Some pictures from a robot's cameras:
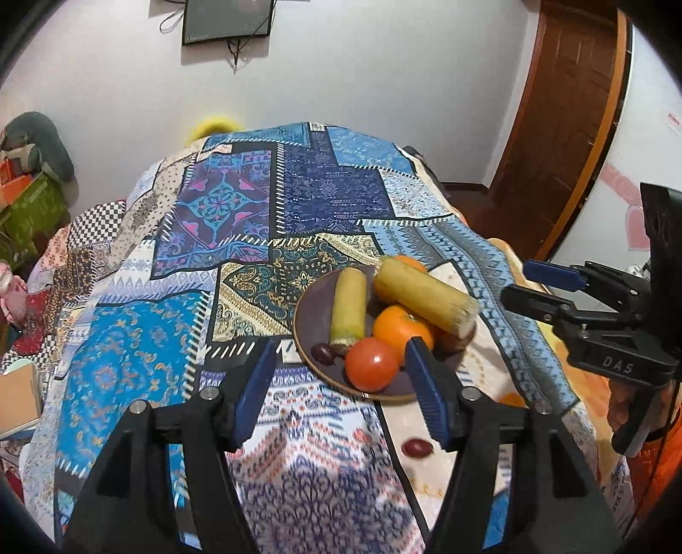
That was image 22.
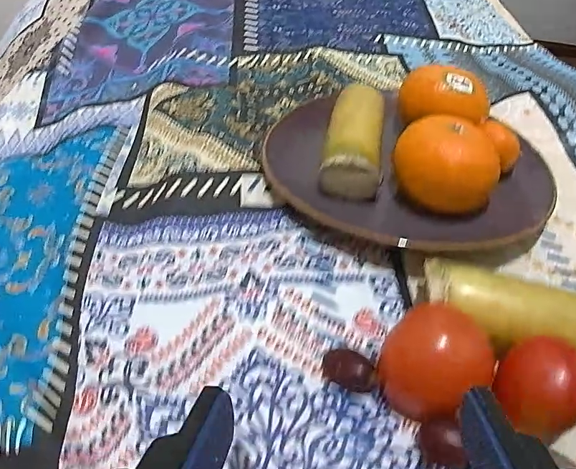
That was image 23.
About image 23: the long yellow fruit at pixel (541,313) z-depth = 17.3 centimetres
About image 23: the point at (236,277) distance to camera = 22.0 centimetres
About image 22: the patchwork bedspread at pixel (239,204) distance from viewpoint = 40.3 centimetres
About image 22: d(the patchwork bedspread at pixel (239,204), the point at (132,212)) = 30.9 centimetres
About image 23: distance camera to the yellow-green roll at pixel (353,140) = 25.3 centimetres
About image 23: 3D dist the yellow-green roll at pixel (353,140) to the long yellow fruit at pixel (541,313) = 14.3 centimetres
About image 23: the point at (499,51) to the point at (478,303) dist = 36.9 centimetres
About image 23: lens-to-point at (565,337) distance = 16.7 centimetres
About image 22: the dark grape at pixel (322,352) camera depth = 23.7 centimetres
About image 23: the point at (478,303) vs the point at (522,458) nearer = the point at (522,458)
